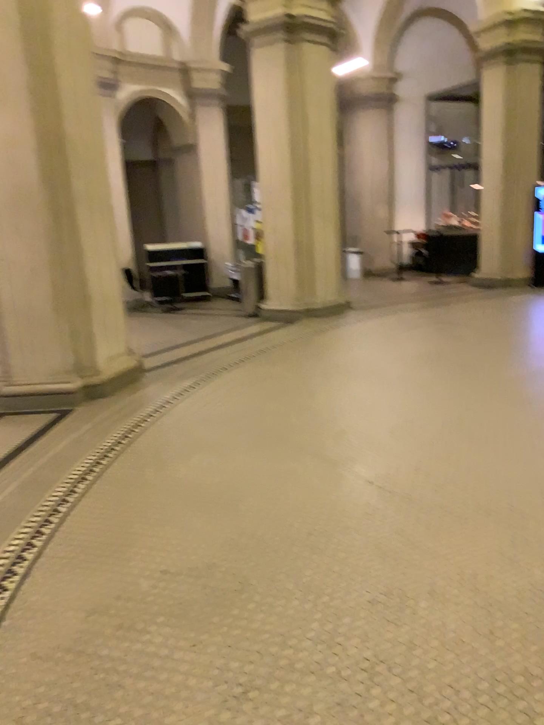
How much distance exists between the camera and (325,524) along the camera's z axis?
3.00 metres

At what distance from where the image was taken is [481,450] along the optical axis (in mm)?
3775

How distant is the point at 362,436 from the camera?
4086 millimetres

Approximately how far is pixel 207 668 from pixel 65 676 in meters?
0.49

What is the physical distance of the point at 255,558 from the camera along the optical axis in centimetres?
275

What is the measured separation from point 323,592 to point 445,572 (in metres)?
0.53

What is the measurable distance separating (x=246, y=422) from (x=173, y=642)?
2.33m

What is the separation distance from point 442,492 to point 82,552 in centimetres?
188

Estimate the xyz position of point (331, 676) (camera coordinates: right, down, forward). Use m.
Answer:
(0.21, 1.09, 2.04)

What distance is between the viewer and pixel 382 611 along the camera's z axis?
232 cm

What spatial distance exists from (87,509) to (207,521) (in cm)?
71

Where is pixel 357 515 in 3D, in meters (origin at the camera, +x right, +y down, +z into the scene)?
(0.44, 0.82, 3.06)

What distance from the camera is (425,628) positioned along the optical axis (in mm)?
2209

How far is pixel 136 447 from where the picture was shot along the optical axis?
415 centimetres

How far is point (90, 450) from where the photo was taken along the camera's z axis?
13.6 feet

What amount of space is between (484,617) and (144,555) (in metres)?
1.51

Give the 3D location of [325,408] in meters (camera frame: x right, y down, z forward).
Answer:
(0.42, 0.41, 4.59)

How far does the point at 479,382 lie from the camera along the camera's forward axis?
4879mm
